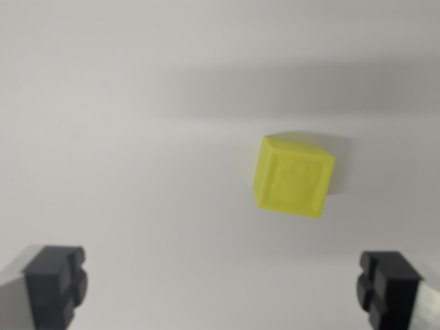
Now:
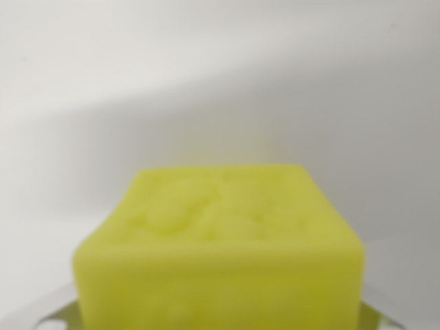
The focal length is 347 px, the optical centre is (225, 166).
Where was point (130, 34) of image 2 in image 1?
[266, 87]
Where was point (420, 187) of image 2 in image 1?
[365, 168]
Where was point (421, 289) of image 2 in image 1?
[359, 215]
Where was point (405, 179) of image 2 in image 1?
[359, 164]
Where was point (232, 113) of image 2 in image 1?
[297, 124]
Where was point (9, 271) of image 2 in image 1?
[184, 174]
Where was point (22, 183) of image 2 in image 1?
[204, 136]
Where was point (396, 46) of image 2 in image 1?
[363, 111]
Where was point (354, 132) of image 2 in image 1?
[343, 140]
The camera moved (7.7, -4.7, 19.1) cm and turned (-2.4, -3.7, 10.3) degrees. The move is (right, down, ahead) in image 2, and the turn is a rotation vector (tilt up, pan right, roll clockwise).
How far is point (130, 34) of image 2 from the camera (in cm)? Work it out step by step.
Match in image 1: (266, 87)
Lens distortion: small
With the camera's turn undone = (266, 87) rotated by (2.4, 3.7, -10.3) degrees = (273, 63)
Parallax in x = 273 - 130 = 143 px
Pixels from centre = 273 - 225 = 48 px
Depth = (focal length * move right - pixels from centre * move ahead) / parallax = (347 * 7.7 - 48 * 19.1) / 143 = (2671.9 - 916.8) / 143 = 1755.1 / 143 = 12.3 cm
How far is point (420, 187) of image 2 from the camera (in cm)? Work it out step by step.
Match in image 1: (365, 168)
Lens distortion: small
With the camera's turn undone = (365, 168) rotated by (2.4, 3.7, -10.3) degrees = (389, 125)
Parallax in y = 125 - 187 = -62 px
Pixels from centre = 125 - 166 = -41 px
Depth = (focal length * move down - pixels from centre * move ahead) / parallax = (347 * (-4.7) - (-41) * 19.1) / (-62) = (-1630.9 - (-783.1)) / (-62) = -847.8 / (-62) = 13.7 cm
